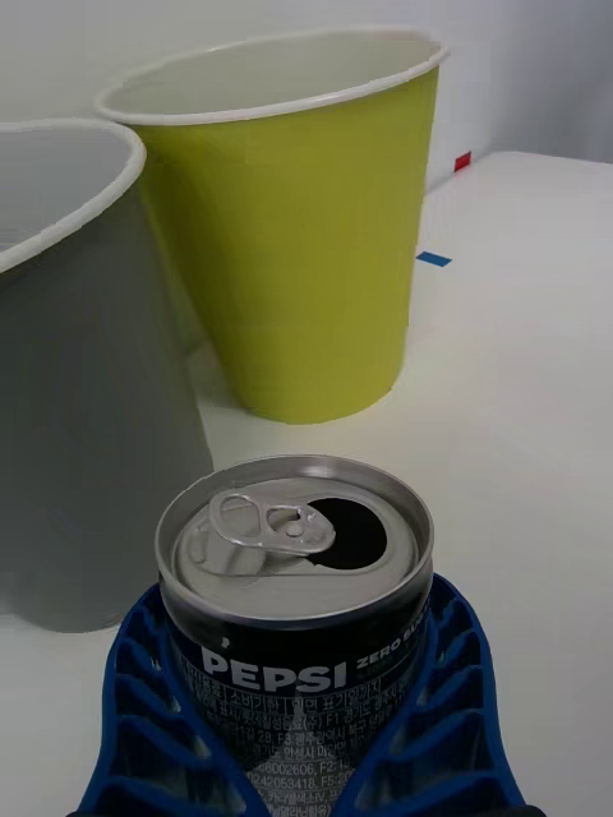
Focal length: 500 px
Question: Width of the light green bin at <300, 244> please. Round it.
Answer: 18 cm

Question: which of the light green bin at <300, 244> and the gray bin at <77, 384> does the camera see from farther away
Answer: The light green bin

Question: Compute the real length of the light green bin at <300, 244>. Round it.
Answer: 26 cm

